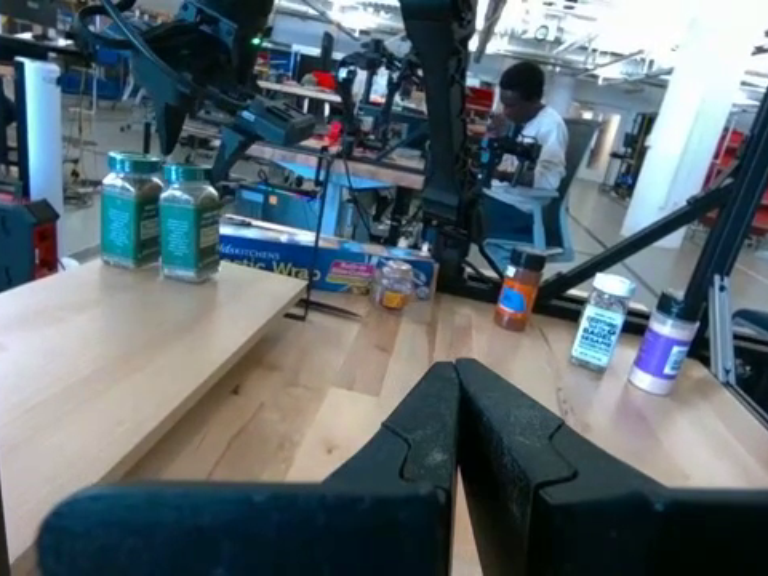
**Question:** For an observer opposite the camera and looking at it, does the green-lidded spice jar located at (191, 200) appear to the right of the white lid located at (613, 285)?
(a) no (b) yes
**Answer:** (b) yes

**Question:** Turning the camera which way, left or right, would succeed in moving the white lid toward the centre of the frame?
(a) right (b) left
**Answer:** (a) right

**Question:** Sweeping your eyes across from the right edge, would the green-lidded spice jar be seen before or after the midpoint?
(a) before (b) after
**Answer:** (b) after

